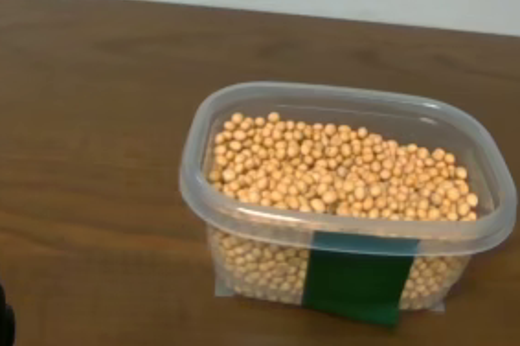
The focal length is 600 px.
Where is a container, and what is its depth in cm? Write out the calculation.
Position in the image: (269, 242)
Edge pixels: (181, 185), (514, 210)
Size in the image = √((514 − 181)² + (210 − 185)²) = 334 px
Real size ≈ 15.0 cm
Depth = focal length × real size ÷ size in the image = 600 × 15.0 ÷ 334 = 26.9 cm
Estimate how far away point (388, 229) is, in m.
0.26
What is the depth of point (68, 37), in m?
0.53
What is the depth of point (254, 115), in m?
0.34
